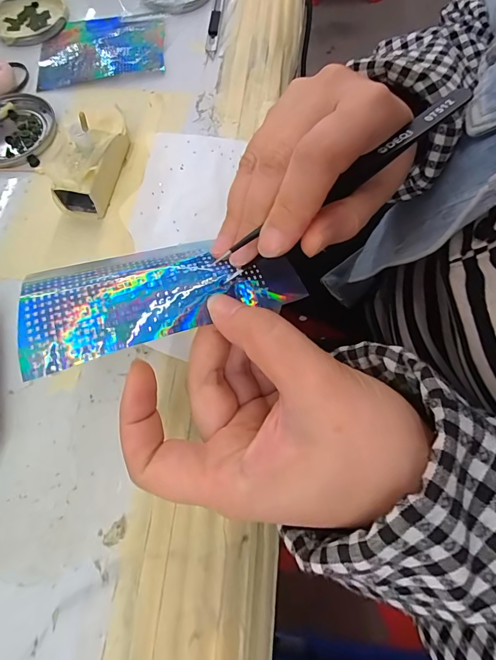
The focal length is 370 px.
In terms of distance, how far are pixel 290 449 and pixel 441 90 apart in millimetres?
198

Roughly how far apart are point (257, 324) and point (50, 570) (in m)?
0.172

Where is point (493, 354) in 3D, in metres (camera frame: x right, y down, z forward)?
(0.112, 0.006, 0.194)

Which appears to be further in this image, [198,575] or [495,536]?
[198,575]

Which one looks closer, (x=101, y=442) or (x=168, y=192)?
(x=101, y=442)

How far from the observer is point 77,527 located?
8.44 inches

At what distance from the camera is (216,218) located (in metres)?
0.262

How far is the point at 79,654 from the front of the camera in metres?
0.203

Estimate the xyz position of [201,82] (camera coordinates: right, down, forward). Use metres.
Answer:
(-0.044, -0.230, 0.301)

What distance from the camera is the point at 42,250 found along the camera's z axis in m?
0.254

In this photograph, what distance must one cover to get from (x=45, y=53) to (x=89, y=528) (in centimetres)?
41.8

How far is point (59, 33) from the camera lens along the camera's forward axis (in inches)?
12.24

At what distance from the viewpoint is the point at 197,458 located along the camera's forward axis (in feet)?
0.511

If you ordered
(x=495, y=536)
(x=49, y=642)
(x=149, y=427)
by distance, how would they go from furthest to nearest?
(x=49, y=642), (x=149, y=427), (x=495, y=536)

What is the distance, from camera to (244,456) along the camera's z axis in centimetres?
15.0

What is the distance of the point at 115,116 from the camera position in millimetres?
247

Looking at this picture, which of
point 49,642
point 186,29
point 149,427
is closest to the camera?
point 149,427

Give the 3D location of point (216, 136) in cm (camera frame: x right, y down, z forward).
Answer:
(-2.9, -16.6, 28.6)

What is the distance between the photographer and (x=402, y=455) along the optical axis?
0.143 metres

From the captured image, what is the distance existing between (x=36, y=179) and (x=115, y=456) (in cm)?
21.8

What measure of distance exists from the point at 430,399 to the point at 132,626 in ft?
0.570

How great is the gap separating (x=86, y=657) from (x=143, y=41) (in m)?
0.443

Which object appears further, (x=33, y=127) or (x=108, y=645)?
(x=33, y=127)
